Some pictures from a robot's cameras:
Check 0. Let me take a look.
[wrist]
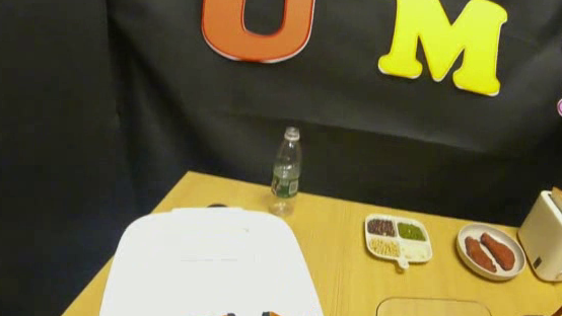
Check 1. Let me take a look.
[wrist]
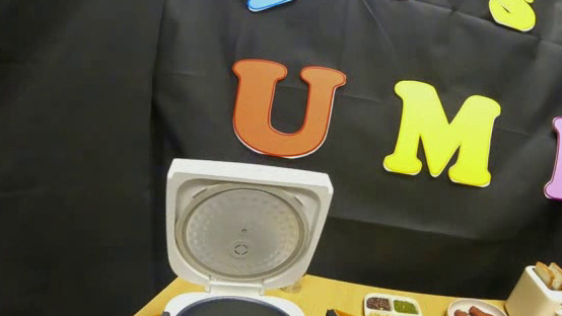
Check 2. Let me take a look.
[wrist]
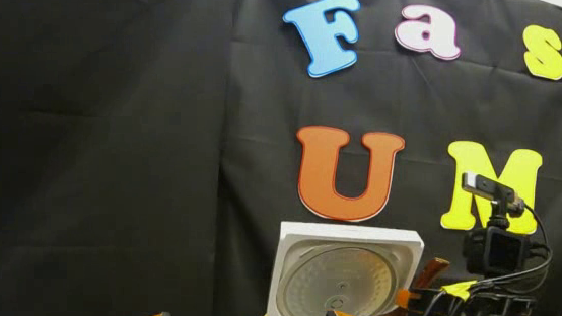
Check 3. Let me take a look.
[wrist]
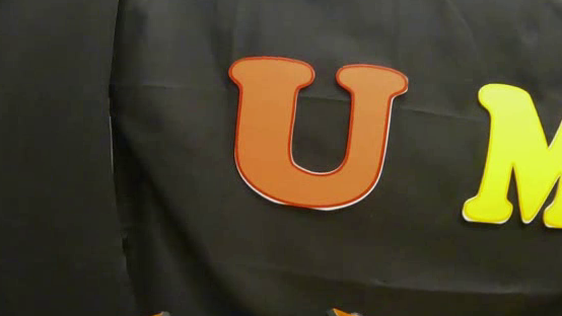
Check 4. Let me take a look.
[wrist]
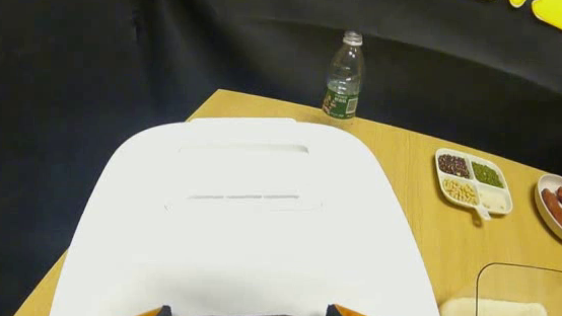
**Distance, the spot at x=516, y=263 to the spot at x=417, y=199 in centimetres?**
20.6 centimeters

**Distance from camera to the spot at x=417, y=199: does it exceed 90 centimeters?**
No

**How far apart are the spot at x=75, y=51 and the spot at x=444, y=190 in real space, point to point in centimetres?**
80.0 centimeters

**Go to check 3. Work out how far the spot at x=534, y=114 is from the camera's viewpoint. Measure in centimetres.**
49.4 centimeters

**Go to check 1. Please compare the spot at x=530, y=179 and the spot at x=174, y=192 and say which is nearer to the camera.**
The spot at x=174, y=192

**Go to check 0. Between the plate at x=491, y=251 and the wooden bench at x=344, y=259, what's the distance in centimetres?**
37.8 centimeters

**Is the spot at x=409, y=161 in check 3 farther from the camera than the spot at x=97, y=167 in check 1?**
No

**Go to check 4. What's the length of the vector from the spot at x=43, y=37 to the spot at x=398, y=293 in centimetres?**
76.0 centimeters

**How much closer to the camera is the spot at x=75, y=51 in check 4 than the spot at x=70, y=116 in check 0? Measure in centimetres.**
14.4 centimeters

